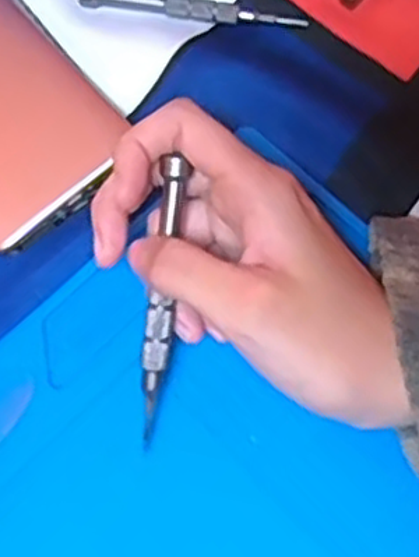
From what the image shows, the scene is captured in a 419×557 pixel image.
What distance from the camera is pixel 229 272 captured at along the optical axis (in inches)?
10.81

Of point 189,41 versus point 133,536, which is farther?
point 189,41

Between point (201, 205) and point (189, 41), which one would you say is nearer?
point (201, 205)

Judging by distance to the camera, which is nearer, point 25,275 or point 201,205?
point 201,205

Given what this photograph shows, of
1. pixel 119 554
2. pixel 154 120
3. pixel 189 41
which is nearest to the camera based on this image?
pixel 154 120

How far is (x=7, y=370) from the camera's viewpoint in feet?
1.137

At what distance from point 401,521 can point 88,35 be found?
0.792ft

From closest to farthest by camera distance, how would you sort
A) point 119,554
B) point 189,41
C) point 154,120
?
point 154,120 → point 119,554 → point 189,41

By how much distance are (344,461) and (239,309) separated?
8.6cm

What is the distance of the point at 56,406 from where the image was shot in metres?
0.342

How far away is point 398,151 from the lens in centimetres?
36.3

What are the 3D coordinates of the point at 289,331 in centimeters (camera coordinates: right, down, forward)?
(2.5, 1.6, 27.1)

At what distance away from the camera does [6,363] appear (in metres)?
0.347

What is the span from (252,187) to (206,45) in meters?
0.129

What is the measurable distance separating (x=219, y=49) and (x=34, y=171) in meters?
0.096

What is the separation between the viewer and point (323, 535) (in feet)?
1.056

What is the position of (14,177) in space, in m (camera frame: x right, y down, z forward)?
(-0.079, -0.042, 0.365)

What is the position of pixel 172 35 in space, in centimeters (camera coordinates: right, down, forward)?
(-1.7, -10.9, 38.6)

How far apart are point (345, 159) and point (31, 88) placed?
0.137 m

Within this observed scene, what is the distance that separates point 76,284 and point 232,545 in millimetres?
110

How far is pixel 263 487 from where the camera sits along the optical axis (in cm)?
32.7

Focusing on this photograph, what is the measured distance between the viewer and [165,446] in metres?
0.335

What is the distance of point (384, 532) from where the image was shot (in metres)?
0.319
